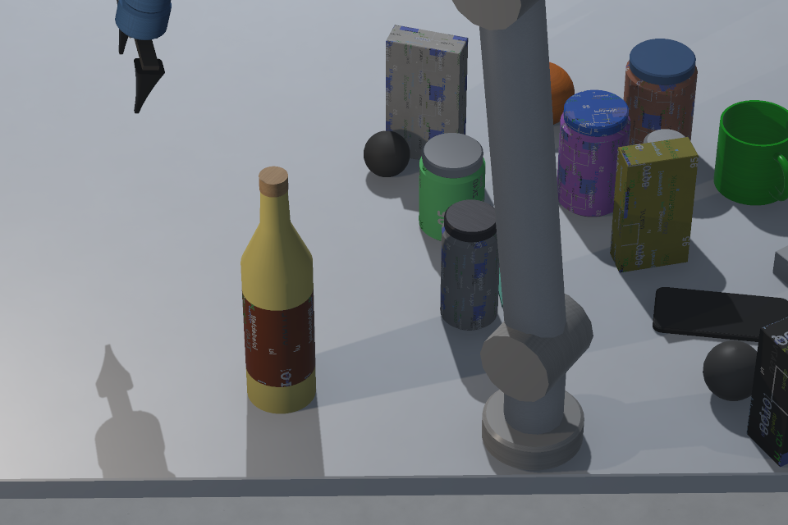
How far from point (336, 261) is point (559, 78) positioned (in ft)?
1.265

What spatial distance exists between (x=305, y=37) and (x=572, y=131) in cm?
50.0

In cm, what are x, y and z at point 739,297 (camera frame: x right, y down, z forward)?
(39.5, 4.0, 281.4)

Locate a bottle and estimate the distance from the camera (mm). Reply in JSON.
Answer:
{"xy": [278, 305], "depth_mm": 2577}

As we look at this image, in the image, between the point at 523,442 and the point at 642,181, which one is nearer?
the point at 523,442

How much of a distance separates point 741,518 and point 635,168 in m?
1.161

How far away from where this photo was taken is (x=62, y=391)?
106.48 inches

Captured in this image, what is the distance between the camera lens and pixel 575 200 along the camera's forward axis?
292.1 centimetres

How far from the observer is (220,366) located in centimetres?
273.6

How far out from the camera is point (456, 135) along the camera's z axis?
2.875 meters

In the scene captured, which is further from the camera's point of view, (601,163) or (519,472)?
(601,163)

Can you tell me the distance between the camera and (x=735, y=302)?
2.807m

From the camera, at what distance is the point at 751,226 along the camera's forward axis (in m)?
2.924

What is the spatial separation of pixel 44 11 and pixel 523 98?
3.634ft

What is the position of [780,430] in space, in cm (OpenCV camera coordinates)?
(40.7, 17.7, 258.9)

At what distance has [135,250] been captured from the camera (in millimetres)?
2889

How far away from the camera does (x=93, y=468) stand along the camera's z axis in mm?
2613

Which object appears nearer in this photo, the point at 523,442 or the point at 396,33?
the point at 523,442
